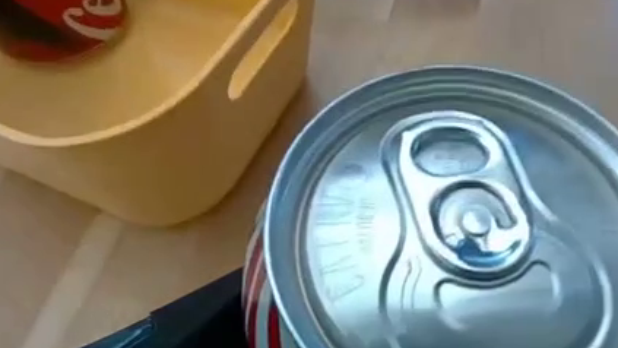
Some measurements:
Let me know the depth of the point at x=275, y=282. 6.2 cm.
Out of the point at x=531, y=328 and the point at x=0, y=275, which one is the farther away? The point at x=0, y=275.
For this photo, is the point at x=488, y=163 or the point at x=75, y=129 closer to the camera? The point at x=488, y=163.
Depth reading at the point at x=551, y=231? 6.1 cm.
